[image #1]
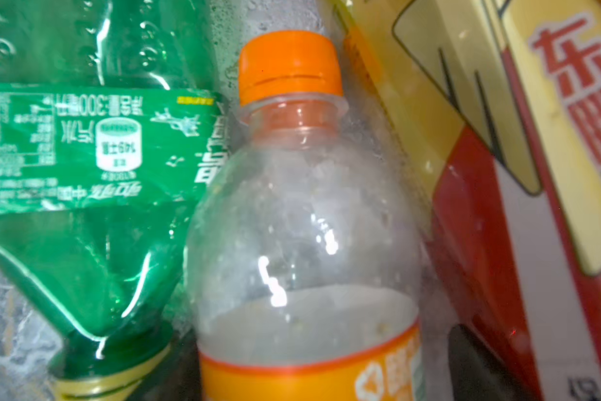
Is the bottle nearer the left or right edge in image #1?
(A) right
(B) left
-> (B) left
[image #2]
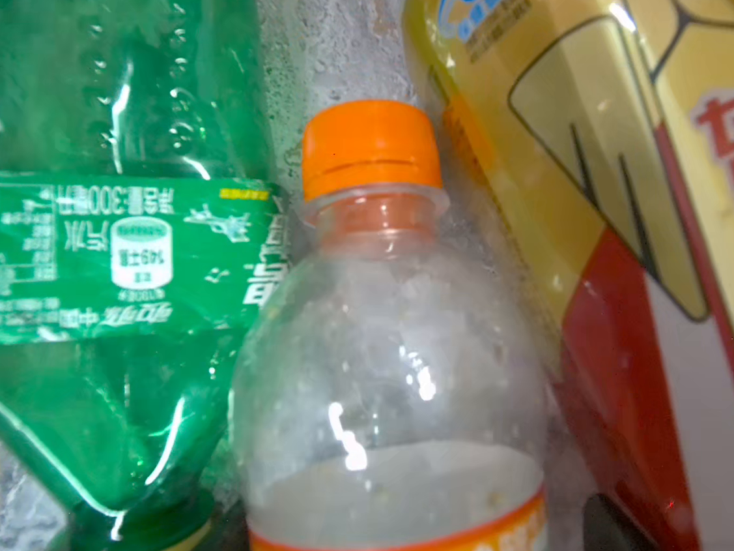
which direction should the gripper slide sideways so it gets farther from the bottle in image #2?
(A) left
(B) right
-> (B) right
